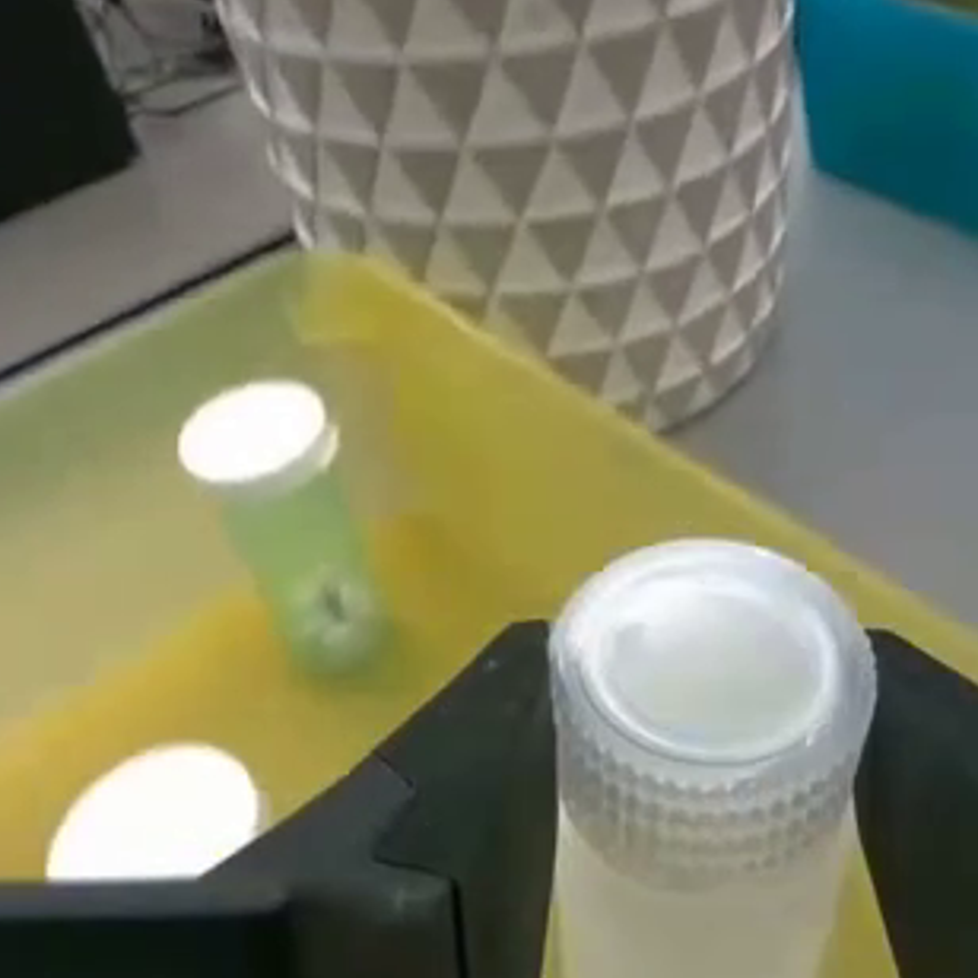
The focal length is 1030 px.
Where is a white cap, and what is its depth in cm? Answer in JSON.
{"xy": [169, 814], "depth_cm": 12.9}
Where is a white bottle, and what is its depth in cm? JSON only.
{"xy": [712, 652], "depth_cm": 9.5}
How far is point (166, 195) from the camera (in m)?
2.205
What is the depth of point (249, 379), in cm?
22.0
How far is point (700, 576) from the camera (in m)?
0.101
